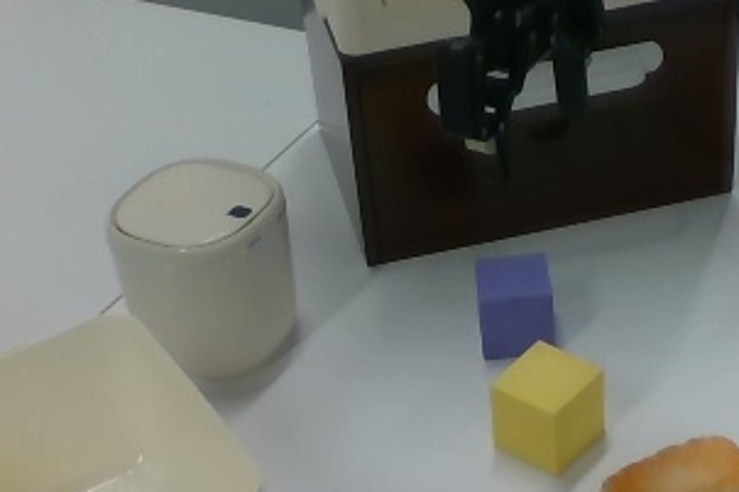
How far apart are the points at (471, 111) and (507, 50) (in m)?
0.046
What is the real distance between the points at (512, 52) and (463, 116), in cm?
4.8
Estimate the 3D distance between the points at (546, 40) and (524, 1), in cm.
6.1
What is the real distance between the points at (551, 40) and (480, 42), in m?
0.068
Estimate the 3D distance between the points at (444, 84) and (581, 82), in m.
0.129
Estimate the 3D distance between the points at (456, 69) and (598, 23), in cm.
14.0
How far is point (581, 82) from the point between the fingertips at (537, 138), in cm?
4.8
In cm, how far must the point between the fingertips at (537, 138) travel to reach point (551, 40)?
6.9
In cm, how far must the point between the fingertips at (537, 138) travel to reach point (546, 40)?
7.1
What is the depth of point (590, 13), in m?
0.957
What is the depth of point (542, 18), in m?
0.910
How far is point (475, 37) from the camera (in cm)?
87.1
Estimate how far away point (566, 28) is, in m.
0.924
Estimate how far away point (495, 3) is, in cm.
86.7
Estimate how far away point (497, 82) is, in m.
0.895
